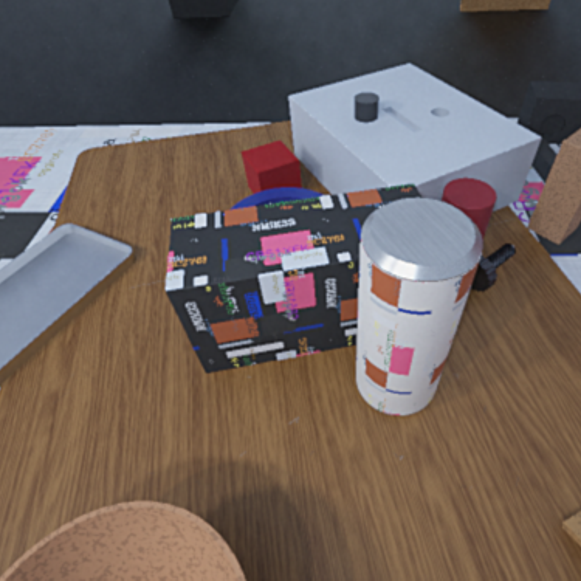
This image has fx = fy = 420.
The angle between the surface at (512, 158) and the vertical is 1 degree.
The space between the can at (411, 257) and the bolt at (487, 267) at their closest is 7.7 centimetres.
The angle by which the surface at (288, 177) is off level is 90 degrees.
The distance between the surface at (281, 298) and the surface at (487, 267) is 16.1 centimetres.
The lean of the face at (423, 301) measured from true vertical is 0 degrees.
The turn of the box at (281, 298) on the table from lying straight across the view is 8 degrees.
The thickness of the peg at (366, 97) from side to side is 2.3 centimetres.
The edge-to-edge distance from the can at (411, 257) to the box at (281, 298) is 0.6 centimetres.
